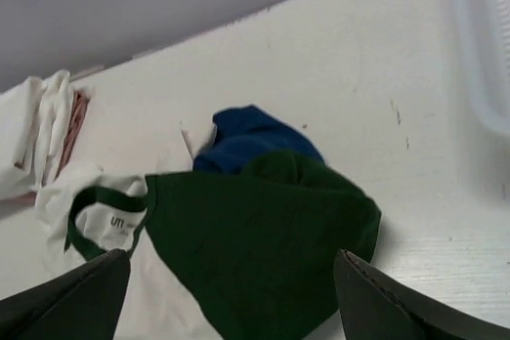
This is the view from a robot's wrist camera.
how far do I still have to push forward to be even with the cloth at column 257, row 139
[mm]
249 mm
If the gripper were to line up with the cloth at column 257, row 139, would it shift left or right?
right
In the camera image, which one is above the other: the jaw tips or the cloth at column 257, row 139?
the cloth at column 257, row 139
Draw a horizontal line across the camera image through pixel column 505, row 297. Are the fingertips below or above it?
above
